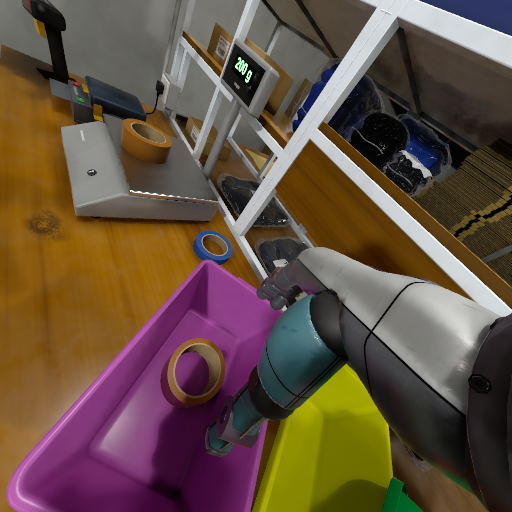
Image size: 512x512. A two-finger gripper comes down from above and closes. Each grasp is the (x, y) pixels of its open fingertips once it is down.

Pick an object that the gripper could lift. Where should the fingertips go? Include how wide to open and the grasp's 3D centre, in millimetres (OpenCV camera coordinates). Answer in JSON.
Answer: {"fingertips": [[150, 385], [183, 377]], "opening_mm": 50, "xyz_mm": [-144, 205, 314]}

